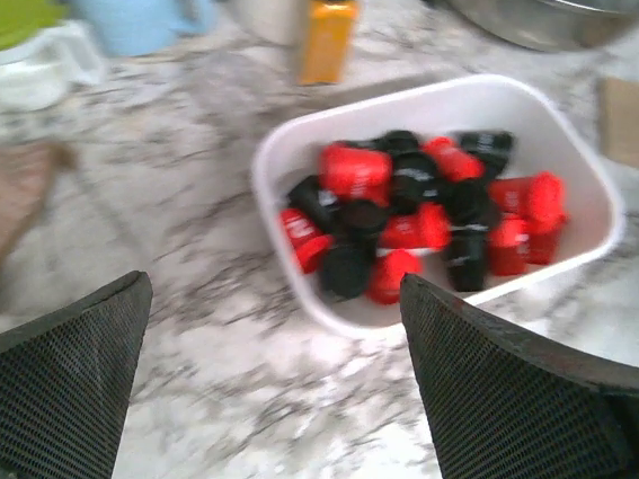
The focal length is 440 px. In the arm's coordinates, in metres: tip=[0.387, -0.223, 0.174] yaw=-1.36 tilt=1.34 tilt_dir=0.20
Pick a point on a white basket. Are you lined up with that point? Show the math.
White basket: pixel (487, 101)
Where the gripper would land if lowered straight down: (250, 365)
Error right in the image ≈ 0.189 m
Error up in the image ≈ 0.206 m
Image right, in the arm's axes = (cos(yaw), sin(yaw)) = (cos(-1.36), sin(-1.36)) = (0.209, -0.978)
Image up, in the arm's axes = (-sin(yaw), cos(yaw)) = (0.978, 0.209)
Move = error right × image right + error up × image up = 0.189 × (0.209, -0.978) + 0.206 × (0.978, 0.209) = (0.241, -0.142) m
New position = tip + move = (0.387, -0.223) + (0.241, -0.142) = (0.628, -0.365) m
Length of the move = √(0.241² + (-0.142)²) = 0.280 m
Lined up (within 0.02 m)? 0.280 ≥ 0.02, so no
